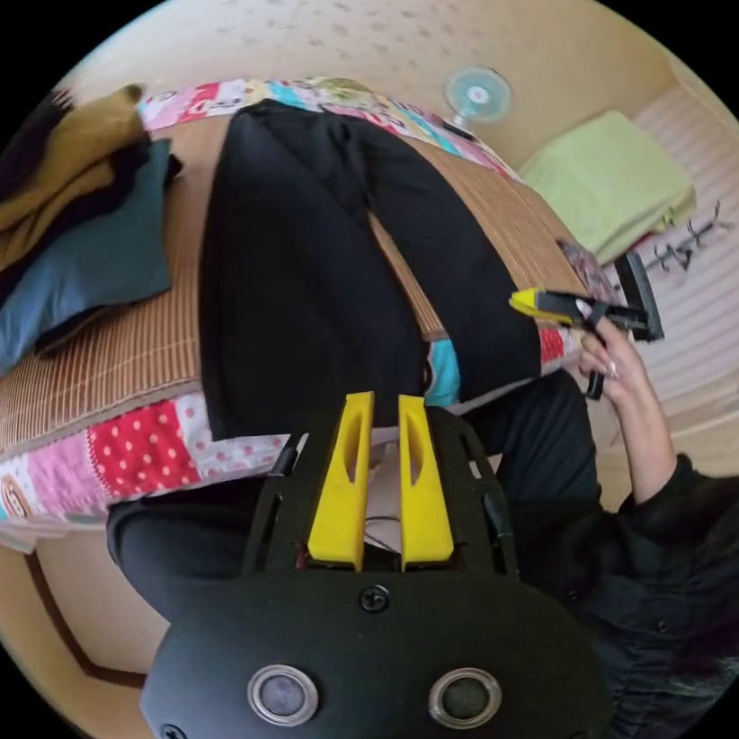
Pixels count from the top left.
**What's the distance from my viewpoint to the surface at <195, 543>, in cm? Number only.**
21.1

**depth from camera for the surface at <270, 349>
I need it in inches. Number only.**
11.2

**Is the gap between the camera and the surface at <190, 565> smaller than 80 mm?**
No.

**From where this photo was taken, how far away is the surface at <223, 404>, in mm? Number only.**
241

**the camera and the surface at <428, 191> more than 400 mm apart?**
Yes.

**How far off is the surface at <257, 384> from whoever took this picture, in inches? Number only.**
10.4

